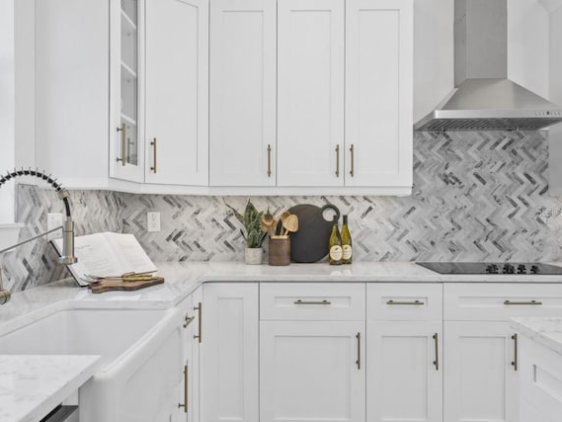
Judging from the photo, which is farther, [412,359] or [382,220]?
[382,220]

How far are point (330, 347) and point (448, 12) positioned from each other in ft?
7.02

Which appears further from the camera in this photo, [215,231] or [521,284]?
[215,231]

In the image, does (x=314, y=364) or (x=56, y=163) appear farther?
(x=314, y=364)

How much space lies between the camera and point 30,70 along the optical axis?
1.94 m

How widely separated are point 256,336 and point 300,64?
1.49 metres

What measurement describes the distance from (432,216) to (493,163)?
0.50 metres

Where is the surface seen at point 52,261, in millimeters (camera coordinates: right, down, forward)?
(-1014, 224, 2163)

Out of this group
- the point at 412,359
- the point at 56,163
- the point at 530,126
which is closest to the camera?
the point at 56,163

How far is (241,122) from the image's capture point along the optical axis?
274cm

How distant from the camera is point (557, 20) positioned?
9.49 ft

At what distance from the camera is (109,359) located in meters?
1.58

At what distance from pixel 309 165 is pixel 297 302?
0.78 m

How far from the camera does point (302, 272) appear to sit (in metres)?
2.54

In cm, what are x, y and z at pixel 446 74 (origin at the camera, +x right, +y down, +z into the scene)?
(101, -83, 301)

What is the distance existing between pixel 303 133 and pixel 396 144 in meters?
0.52

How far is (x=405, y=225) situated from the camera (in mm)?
3055

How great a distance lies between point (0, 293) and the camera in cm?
149

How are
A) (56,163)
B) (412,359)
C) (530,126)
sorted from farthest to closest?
(530,126) > (412,359) > (56,163)

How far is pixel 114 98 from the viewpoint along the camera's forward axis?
6.85 feet

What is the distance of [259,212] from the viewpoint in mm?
3049

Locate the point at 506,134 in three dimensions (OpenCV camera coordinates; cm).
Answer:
(139, -47, 304)

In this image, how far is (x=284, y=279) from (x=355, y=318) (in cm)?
40
